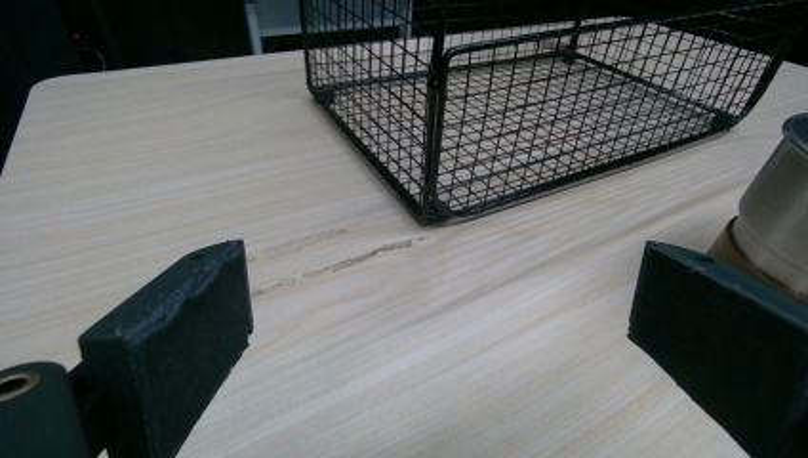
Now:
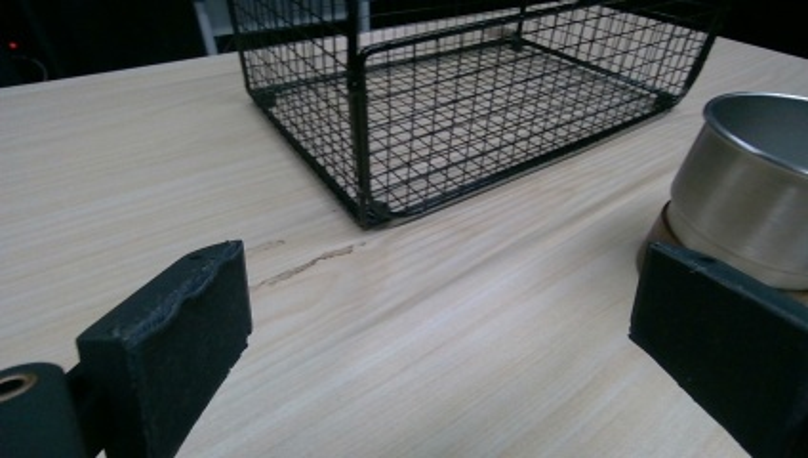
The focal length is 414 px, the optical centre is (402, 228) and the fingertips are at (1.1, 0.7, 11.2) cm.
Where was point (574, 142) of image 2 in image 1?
[630, 155]
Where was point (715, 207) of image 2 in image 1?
[790, 223]
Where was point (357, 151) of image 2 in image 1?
[428, 148]
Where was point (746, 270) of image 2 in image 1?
out of view
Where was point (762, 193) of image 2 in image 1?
out of view
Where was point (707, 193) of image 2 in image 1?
[782, 209]
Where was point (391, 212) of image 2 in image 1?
[451, 210]
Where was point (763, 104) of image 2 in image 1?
out of view
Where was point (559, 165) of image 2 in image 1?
[613, 177]
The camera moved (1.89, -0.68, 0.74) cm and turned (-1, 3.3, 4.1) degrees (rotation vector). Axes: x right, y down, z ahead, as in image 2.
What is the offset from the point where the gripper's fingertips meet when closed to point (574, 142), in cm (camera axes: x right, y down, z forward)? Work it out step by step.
In image 1: (630, 155)
Lens distortion: small
With the camera's turn undone = (630, 155) rotated by (1, -3.3, -4.1) degrees = (595, 135)
Disparity in x = 595 - 574 = 21 px
Pixels from centre = 595 - 402 = 193 px
Depth = (focal length * move right - pixels from centre * move ahead) / disparity = (414 * 1.89 - 193 * 0.74) / 21 = (782.46 - 142.82) / 21 = 639.64 / 21 = 30.5 cm
Right of the camera = (x - centre x) * depth / focal length = (574 - 402) * 30.5 / 414 = 12.7 cm
Down from the camera = (y - centre y) * depth / focal length = (142 - 228) * 30.5 / 414 = -6.3 cm
From the fingertips = (right, down, depth) - fingertips = (12.7, -6.3, 30.5) - (1.1, 0.7, 11.2) = (11.6, -7.0, 19.3) cm
Between the fingers? no
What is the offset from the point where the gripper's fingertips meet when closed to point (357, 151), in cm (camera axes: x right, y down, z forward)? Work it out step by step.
In image 1: (428, 148)
Lens distortion: small
With the camera's turn undone = (428, 148) rotated by (1, -3.3, -4.1) degrees = (398, 140)
Disparity in x = 398 - 357 = 41 px
Pixels from centre = 398 - 402 = -4 px
Depth = (focal length * move right - pixels from centre * move ahead) / disparity = (414 * 1.89 - (-4) * 0.74) / 41 = (782.46 - (-2.96)) / 41 = 785.42 / 41 = 19.2 cm
Right of the camera = (x - centre x) * depth / focal length = (357 - 402) * 19.2 / 414 = -2.1 cm
Down from the camera = (y - centre y) * depth / focal length = (151 - 228) * 19.2 / 414 = -3.6 cm
From the fingertips = (right, down, depth) - fingertips = (-2.1, -3.6, 19.2) - (1.1, 0.7, 11.2) = (-3.2, -4.3, 8.0) cm
Between the fingers? no
